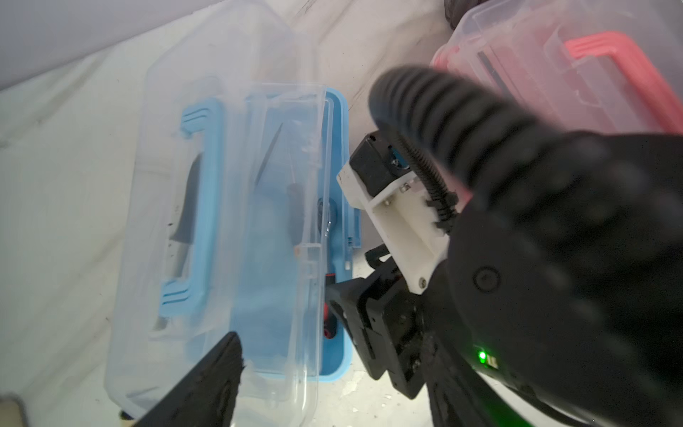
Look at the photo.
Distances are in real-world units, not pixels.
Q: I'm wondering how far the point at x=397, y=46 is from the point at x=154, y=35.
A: 38.4cm
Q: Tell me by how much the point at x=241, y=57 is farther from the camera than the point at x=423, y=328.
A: 21.9cm
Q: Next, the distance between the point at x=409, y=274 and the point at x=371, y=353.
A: 5.8cm
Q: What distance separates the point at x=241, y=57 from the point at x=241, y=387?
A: 39.9cm
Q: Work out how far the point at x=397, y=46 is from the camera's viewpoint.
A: 34.8cm
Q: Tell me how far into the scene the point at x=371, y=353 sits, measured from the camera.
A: 16.0cm
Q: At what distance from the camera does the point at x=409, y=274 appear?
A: 14.7cm
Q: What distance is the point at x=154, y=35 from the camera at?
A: 38.3cm
